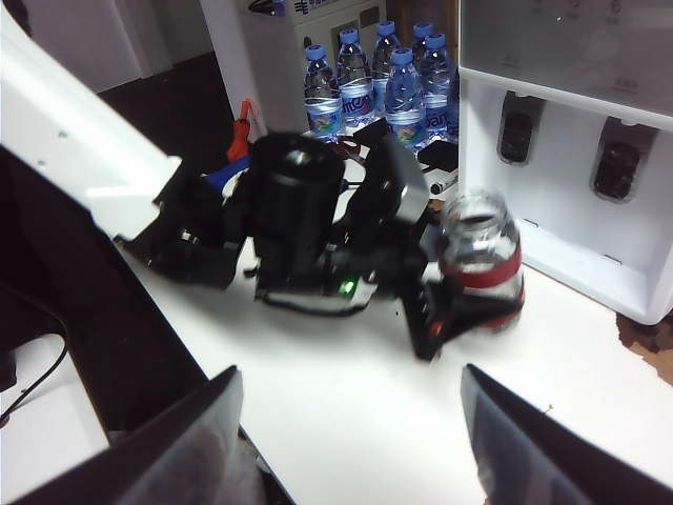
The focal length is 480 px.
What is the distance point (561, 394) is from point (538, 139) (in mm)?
252

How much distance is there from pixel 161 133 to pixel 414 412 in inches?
104.03

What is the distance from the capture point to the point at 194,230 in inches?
13.77

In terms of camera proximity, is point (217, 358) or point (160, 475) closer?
point (160, 475)

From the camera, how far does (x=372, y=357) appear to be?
0.499m

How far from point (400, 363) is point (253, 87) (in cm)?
185.7

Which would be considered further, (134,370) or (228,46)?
(228,46)

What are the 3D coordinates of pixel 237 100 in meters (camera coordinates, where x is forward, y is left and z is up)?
(2.244, 0.494, 0.704)

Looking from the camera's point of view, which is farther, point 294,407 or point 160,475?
point 294,407

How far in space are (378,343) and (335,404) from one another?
0.081 meters

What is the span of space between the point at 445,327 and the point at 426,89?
0.558 m

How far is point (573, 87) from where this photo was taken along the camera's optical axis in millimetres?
401

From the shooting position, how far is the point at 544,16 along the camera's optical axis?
0.391 m

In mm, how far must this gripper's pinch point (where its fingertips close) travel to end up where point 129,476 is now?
35

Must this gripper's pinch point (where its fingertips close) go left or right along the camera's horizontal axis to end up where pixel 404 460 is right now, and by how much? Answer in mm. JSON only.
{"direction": "right", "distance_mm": 62}

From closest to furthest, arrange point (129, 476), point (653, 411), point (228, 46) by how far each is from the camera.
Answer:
point (129, 476)
point (653, 411)
point (228, 46)

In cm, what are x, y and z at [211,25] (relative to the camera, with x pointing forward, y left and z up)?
(202.9, 55.2, 95.0)

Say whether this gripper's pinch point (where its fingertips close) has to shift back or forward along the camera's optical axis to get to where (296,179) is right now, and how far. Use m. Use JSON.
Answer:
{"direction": "forward", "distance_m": 0.202}

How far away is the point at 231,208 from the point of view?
33.5 centimetres

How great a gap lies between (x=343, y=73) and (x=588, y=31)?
525mm

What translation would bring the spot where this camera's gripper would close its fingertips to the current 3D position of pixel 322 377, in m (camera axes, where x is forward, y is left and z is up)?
(0.395, 0.012, -0.092)

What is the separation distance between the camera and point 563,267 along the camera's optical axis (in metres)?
0.537

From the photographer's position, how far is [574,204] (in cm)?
52.0

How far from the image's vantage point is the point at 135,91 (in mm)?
3211

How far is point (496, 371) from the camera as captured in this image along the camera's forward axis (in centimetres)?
47.0

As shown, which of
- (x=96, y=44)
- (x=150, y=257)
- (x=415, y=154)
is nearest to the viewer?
(x=150, y=257)

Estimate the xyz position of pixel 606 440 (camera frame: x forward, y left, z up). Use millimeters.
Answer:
(408, -224, -161)
